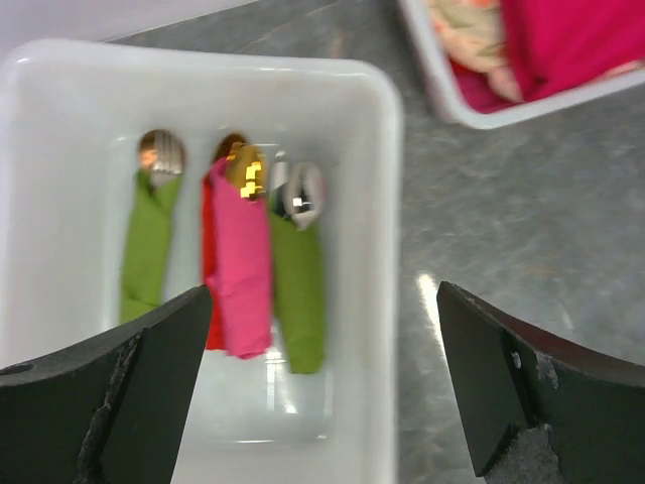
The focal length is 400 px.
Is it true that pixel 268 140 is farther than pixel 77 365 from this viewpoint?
Yes

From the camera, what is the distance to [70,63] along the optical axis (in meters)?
0.29

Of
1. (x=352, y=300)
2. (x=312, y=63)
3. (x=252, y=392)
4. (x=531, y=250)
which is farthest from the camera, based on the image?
(x=531, y=250)

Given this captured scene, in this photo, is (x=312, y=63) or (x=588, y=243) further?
(x=588, y=243)

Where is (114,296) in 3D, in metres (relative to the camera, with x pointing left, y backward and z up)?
(0.216, -0.396, -0.054)

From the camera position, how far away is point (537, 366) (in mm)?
80

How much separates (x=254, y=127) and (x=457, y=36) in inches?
8.48

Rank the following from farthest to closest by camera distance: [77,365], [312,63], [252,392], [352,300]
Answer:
1. [252,392]
2. [352,300]
3. [312,63]
4. [77,365]

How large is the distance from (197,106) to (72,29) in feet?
0.63

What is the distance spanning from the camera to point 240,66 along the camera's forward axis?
0.997ft

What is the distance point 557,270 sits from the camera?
467 millimetres

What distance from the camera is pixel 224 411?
0.41 metres

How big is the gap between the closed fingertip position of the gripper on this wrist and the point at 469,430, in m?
0.07

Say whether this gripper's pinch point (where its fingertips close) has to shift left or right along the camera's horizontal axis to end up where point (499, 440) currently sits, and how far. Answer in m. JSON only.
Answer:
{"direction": "right", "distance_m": 0.044}

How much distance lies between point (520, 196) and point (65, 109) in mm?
475

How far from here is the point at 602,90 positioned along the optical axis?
0.37m

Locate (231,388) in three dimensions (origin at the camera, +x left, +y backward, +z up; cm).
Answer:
(10.2, -41.5, -15.3)

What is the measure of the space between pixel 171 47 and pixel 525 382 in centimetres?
47.1

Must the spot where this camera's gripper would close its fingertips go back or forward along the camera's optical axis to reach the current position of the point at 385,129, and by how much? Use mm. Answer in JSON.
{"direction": "forward", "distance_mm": 173}

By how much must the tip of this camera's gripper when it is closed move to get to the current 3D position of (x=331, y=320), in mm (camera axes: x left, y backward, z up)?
(-5, -272, -63)

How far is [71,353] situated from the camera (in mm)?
84

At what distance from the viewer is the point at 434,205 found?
45.4 cm

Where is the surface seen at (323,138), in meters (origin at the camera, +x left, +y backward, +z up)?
(0.006, -0.416, 0.110)

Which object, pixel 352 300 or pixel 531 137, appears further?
pixel 531 137

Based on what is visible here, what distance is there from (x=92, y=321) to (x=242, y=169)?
209 millimetres

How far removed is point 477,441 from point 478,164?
1.327 feet

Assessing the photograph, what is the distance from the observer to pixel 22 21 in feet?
1.32
